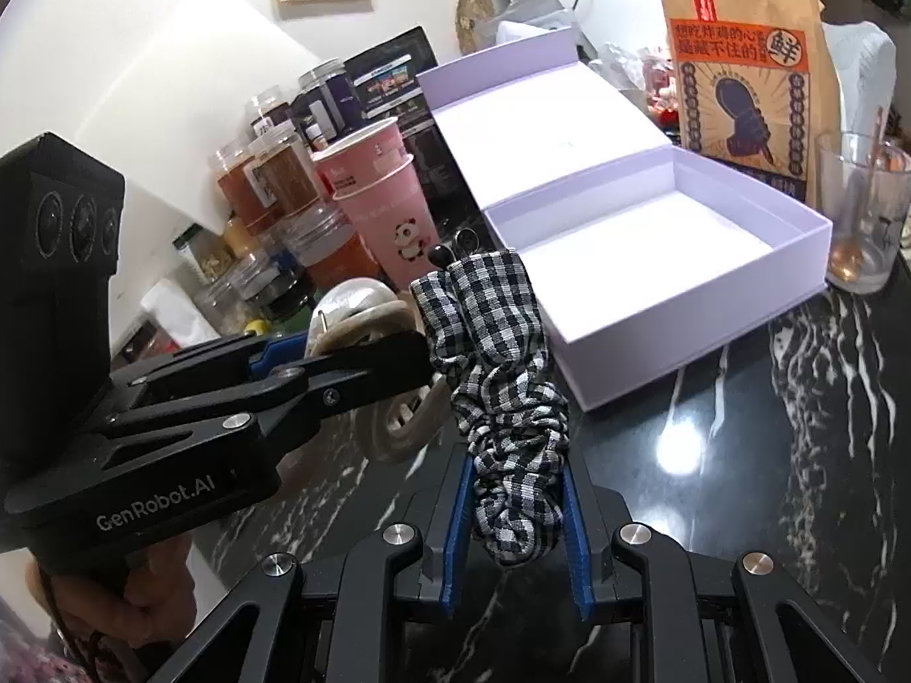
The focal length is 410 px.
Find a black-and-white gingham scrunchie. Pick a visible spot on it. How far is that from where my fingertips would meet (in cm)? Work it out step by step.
Where the fingertips would meet: at (520, 459), depth ≈ 12.9 cm
Black-and-white gingham scrunchie: at (479, 308), depth ≈ 11.1 cm
Forward = object depth - fingertip depth = 11.1 - 12.9 = -1.8 cm
Right of the fingertips ≈ -1.2 cm
Down from the fingertips ≈ -4.7 cm
Total distance = sqrt(forward^2 + right^2 + down^2) = sqrt((-1.8)^2 + (-1.2)^2 + (-4.7)^2) = 5.2 cm
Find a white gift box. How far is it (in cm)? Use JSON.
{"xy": [656, 254], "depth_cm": 34.3}
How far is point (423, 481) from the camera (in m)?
0.25
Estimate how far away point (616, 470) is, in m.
0.22
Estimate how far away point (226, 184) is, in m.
0.35
